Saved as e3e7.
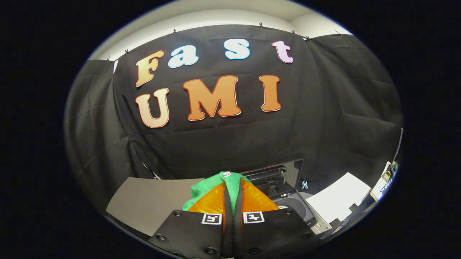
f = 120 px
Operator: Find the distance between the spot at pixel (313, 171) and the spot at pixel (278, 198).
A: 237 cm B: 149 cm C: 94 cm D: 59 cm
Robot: C
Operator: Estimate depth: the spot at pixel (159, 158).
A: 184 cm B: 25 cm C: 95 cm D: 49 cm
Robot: C
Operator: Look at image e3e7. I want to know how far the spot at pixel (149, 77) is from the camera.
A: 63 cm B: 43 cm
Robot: A
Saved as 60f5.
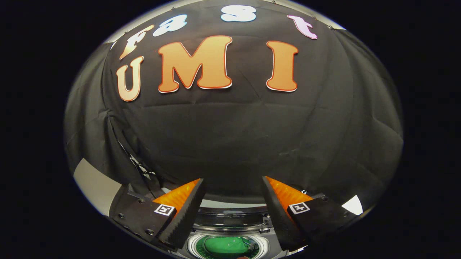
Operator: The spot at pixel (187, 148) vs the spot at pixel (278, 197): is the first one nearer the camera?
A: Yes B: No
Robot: B
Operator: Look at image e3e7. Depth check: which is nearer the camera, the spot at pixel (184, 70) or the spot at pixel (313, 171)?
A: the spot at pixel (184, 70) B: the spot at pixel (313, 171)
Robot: A
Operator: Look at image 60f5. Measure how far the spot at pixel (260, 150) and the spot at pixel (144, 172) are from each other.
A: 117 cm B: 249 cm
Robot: A
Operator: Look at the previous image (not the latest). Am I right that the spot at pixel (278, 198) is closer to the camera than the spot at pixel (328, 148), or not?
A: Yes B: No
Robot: A
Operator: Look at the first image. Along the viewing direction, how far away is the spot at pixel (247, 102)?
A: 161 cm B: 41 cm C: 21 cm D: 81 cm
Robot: D
